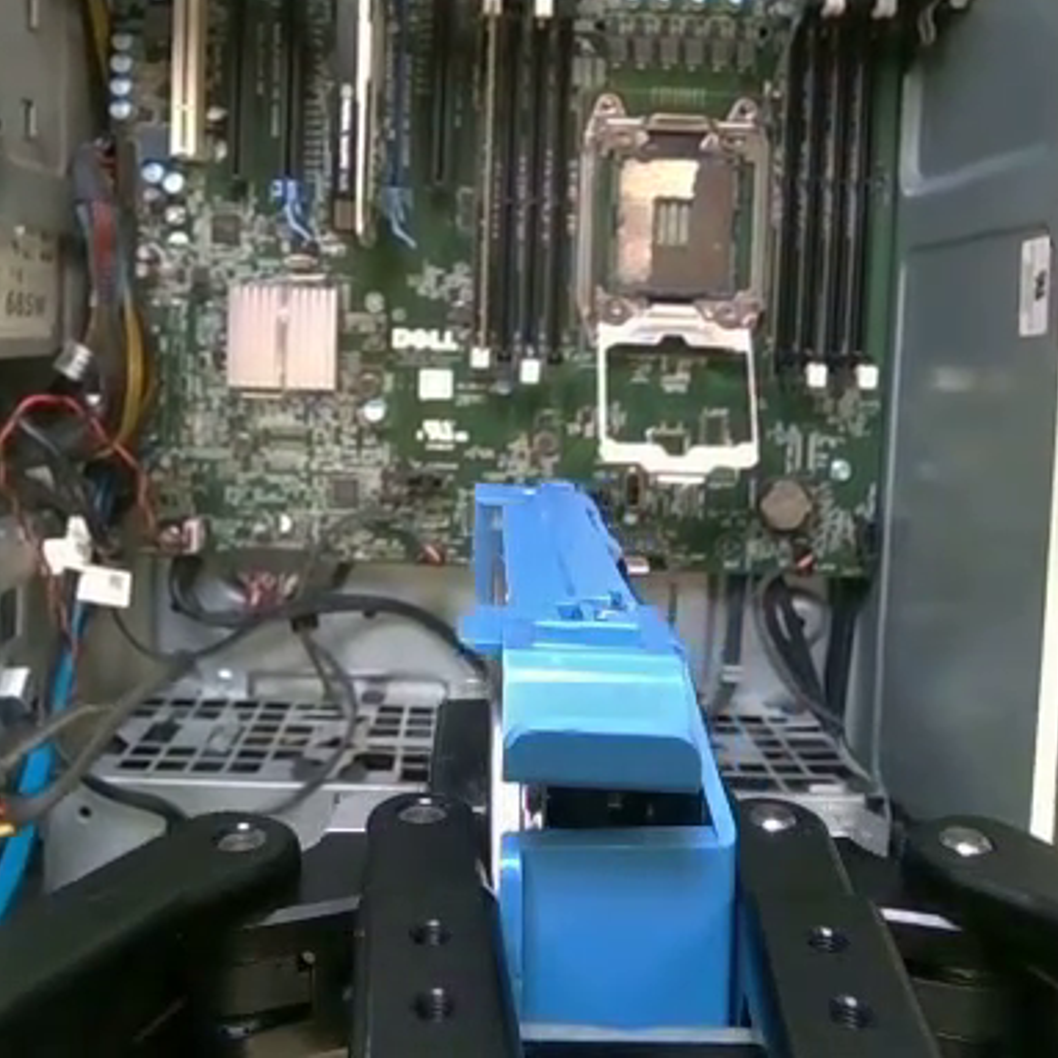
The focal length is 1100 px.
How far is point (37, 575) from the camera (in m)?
0.403
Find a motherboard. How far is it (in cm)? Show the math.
Position in the image: (509, 147)
Edges: (136, 185), (889, 206)
Span in pixels = √((889 − 136)² + (206 − 185)²) = 753 px
Real span ≈ 31.0 cm
Depth = focal length × real span ÷ span in pixels = 1100 × 31.0 ÷ 753 = 45.3 cm
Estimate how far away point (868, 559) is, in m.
0.461
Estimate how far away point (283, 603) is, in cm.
45.7
